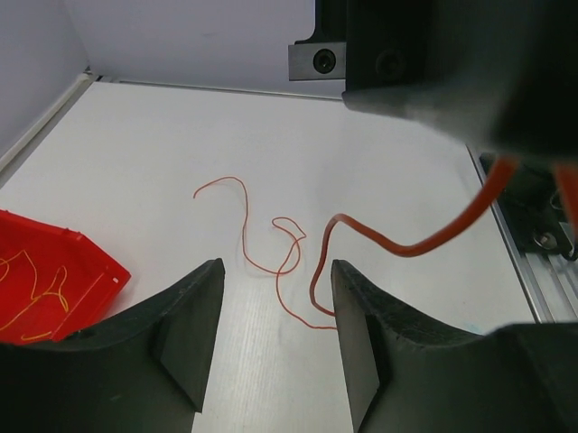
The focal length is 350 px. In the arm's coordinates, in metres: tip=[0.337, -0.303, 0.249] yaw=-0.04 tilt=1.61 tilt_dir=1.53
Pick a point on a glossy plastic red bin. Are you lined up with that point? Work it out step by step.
Glossy plastic red bin: at (60, 283)
Where the gripper would land if lowered vertically: (280, 406)
Error right in the image ≈ -0.246 m
Error up in the image ≈ 0.117 m
Image right, in the arm's axes = (cos(yaw), sin(yaw)) = (cos(-0.04), sin(-0.04)) = (0.999, -0.040)
Image up, in the arm's axes = (-sin(yaw), cos(yaw)) = (0.040, 0.999)
Move = error right × image right + error up × image up = -0.246 × (0.999, -0.040) + 0.117 × (0.040, 0.999) = (-0.241, 0.127) m
Goal = tip + move = (0.337, -0.303) + (-0.241, 0.127) = (0.096, -0.176) m
Length of the move = √((-0.241)² + 0.127²) = 0.272 m
Lined up (within 0.02 m)? 0.272 ≥ 0.02, so no
